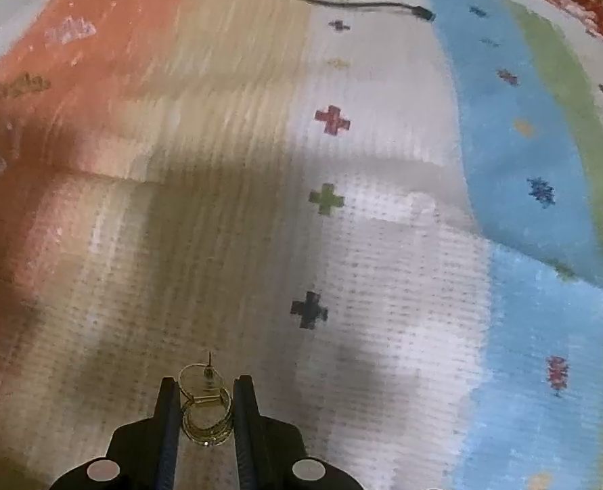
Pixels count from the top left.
- greater camera distance (the spot at pixel column 0, row 358, the spot at pixel column 313, row 204): the spot at pixel column 313, row 204
- the spot at pixel column 442, row 355 distance to camera: 17.4 cm
- the spot at pixel column 187, row 282 depth value: 17.2 cm
- measured depth of the spot at pixel column 236, row 365: 15.9 cm
- camera depth of the spot at pixel column 379, row 76: 25.7 cm
